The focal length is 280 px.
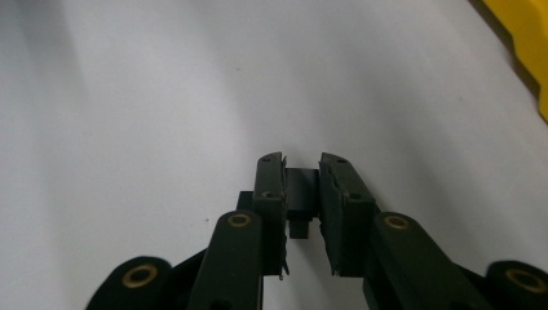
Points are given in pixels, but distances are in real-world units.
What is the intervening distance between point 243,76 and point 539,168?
13.7 cm

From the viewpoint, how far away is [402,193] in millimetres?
120

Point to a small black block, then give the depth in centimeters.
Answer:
(301, 187), 9.3 centimeters

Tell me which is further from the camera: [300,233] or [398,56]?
[398,56]

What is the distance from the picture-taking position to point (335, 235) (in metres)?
0.077

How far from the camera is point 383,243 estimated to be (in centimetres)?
6.2

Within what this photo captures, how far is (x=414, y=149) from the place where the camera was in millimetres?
124

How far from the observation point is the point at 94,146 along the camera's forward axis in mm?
134

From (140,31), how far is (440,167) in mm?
163

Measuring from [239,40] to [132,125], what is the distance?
0.068 meters

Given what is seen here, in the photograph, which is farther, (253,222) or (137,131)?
(137,131)

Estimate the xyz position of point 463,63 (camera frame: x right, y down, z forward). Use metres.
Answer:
(0.091, -0.044, 0.134)

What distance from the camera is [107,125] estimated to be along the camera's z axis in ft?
0.447

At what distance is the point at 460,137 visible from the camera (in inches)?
4.90

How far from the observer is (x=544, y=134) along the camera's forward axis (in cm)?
12.3

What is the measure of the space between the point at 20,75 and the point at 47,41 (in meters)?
0.023

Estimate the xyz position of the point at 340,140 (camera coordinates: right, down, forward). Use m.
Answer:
(0.030, -0.007, 0.127)

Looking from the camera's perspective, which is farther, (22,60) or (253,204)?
(22,60)
